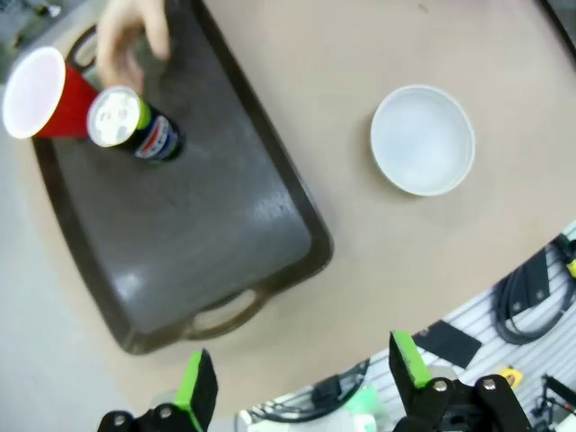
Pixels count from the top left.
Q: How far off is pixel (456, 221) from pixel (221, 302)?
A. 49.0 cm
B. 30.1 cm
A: B
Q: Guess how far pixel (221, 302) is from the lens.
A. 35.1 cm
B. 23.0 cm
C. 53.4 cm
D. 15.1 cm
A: A
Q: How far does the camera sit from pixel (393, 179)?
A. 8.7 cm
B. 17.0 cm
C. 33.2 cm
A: C
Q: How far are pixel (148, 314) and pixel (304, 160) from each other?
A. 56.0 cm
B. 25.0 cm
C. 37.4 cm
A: B
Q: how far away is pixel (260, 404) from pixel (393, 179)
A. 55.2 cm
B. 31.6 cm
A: B
